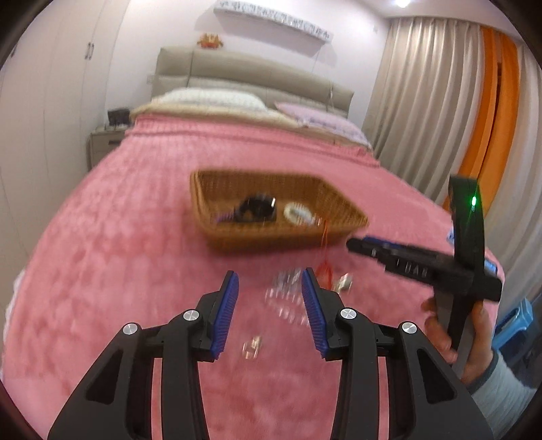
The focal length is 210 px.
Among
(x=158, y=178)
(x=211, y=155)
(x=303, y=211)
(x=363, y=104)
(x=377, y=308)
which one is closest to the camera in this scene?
(x=377, y=308)

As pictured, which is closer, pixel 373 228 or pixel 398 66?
pixel 373 228

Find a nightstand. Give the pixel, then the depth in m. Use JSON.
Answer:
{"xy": [104, 145], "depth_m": 1.141}

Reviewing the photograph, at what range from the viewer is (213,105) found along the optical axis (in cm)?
102.8

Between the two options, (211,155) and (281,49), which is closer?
(211,155)

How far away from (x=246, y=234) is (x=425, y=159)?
201.5 centimetres

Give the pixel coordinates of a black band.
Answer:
(256,210)

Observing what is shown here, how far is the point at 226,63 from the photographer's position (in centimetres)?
127.5

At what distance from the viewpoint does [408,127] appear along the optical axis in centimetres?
160.5

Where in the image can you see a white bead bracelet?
[298, 213]

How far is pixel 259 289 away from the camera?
0.24m

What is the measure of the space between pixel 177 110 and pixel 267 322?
1124 millimetres

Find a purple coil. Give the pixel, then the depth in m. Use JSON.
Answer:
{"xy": [223, 216], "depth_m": 0.320}

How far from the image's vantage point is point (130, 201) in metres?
0.32

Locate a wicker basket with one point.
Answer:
(277, 238)

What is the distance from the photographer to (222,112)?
1.03 meters

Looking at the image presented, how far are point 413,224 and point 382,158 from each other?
5.929 feet

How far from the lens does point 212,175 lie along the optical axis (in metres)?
0.36

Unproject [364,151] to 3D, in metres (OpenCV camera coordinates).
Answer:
(0.721, -0.561, 1.437)

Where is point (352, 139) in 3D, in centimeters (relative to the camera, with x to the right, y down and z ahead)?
(61.4, -64.7, 141.7)

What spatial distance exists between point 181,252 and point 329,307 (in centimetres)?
22.6

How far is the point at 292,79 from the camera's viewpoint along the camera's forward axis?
151.5 centimetres
